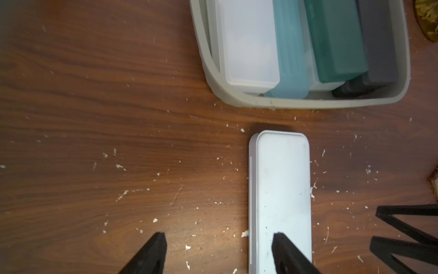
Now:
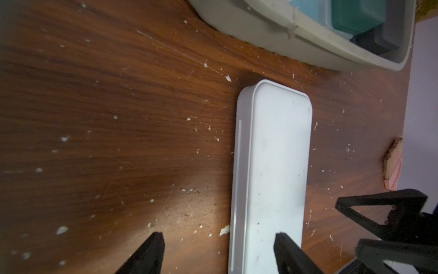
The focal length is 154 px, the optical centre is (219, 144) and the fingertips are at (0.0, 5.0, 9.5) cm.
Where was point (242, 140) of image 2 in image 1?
[252, 169]
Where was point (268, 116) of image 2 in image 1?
[268, 153]
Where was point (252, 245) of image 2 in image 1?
[262, 243]
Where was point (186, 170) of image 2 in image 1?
[217, 190]
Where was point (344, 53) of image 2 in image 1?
[320, 107]
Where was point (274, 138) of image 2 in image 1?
[274, 167]
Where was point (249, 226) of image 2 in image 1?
[259, 228]
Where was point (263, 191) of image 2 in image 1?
[268, 204]
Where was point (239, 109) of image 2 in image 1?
[250, 149]
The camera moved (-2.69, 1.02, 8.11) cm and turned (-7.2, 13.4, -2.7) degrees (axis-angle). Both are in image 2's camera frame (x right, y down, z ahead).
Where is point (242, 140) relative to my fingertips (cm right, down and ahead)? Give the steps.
Match in image 1: (252, 169)
Lens distortion: small
Without the rotation = (252, 169) rotated by (7.2, -13.4, 2.7) degrees = (215, 150)
Shift in x = 215 - 242 = -27 px
Pixels from centre = 215 - 219 = -4 px
Depth = (focal length * move right - pixels from centre * move ahead) / shift = (154 * (-2.69) - (-4) * 8.11) / (-27) = (-414.26 - (-32.44)) / (-27) = -381.82 / (-27) = 14.1 cm
Right of the camera = (x - centre x) * depth / focal length = (242 - 219) * 14.1 / 154 = 2.1 cm
Down from the camera = (y - centre y) * depth / focal length = (140 - 144) * 14.1 / 154 = -0.4 cm
From the fingertips = (right, down, depth) - fingertips = (2.1, -0.4, 14.1) - (0.0, 5.0, 9.5) = (2.1, -5.4, 4.6) cm
Between the fingers? no
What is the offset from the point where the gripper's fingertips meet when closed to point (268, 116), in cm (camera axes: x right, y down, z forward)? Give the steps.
Match in image 1: (268, 153)
Lens distortion: small
Without the rotation = (268, 153) rotated by (7.2, -13.4, 2.7) degrees = (230, 135)
Shift in x = 230 - 268 = -38 px
Pixels from centre = 230 - 219 = 11 px
Depth = (focal length * move right - pixels from centre * move ahead) / shift = (154 * (-2.69) - 11 * 8.11) / (-38) = (-414.26 - 89.21) / (-38) = -503.47 / (-38) = 13.2 cm
Right of the camera = (x - centre x) * depth / focal length = (268 - 219) * 13.2 / 154 = 4.2 cm
Down from the camera = (y - centre y) * depth / focal length = (116 - 144) * 13.2 / 154 = -2.4 cm
From the fingertips = (right, down, depth) - fingertips = (4.2, -2.4, 13.2) - (0.0, 5.0, 9.5) = (4.2, -7.4, 3.7) cm
Between the fingers? no
